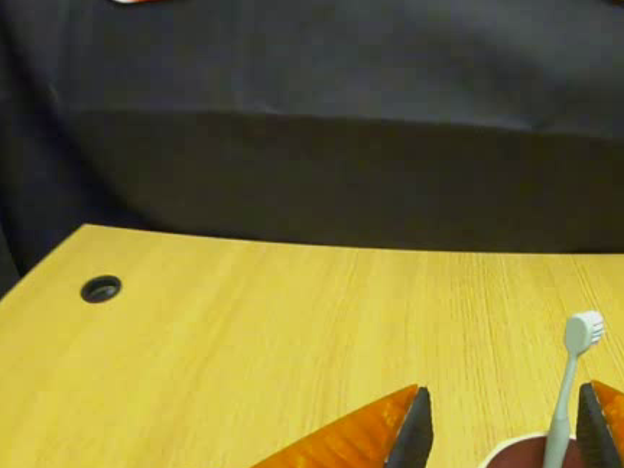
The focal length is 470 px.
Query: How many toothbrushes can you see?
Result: One
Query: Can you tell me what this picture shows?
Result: A gripper with orange fingers is near a pale toothbrush standing in a round container on a yellowish wooden table, with dark fabric hanging behind it.
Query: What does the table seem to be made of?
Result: Light-coloured wood or wood laminate
Query: Is it more than 20 inches from the camera to the surface at 493,139? (Y/N)
Result: N.
